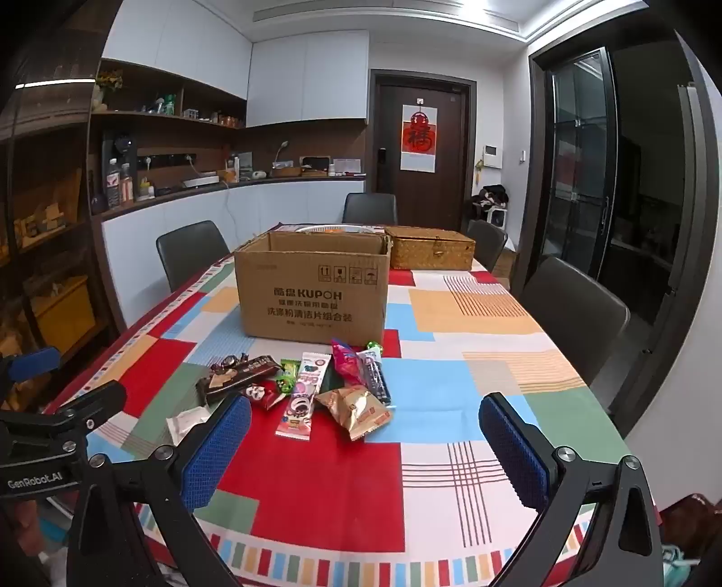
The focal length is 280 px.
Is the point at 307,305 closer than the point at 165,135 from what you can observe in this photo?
Yes

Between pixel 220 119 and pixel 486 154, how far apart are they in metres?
2.375

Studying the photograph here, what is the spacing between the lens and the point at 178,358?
1.238 ft

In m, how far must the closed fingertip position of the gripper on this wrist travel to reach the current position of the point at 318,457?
0.177

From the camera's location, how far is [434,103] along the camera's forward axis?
6.663 feet

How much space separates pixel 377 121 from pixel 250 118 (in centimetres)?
115.5

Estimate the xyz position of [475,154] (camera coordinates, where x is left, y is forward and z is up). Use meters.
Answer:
(-1.004, 2.090, 1.420)

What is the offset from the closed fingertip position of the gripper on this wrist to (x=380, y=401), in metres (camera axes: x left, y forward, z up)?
(-0.017, 0.187, -0.069)

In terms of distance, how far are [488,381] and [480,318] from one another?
197mm

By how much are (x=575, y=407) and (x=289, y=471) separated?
1.264 ft

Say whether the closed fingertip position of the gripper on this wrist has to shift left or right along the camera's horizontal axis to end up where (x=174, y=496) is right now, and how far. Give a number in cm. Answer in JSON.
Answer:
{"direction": "left", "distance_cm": 4.8}

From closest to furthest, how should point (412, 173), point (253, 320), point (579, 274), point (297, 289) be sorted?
point (297, 289), point (253, 320), point (579, 274), point (412, 173)

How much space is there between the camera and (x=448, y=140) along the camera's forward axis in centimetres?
220.2

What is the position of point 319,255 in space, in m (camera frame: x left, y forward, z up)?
(0.060, 0.364, 0.074)

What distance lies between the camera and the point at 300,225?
135.5cm

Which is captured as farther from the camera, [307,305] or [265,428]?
[307,305]

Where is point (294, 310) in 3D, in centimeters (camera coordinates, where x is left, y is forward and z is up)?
(10.5, 40.8, 0.0)

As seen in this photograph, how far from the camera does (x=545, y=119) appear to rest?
134.1 cm

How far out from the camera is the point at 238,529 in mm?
170

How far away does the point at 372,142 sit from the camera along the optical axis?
211.6 centimetres

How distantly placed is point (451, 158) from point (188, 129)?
2291 mm

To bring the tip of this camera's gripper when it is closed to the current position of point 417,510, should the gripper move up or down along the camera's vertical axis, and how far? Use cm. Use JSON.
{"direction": "down", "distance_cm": 14.5}

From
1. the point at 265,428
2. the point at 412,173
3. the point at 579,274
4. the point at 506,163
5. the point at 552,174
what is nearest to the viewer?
the point at 265,428

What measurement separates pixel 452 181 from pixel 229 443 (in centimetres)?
279.2

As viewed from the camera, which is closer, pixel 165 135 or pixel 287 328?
pixel 287 328

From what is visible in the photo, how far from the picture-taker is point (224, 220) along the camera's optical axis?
1.609m

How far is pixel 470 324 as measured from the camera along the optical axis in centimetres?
51.0
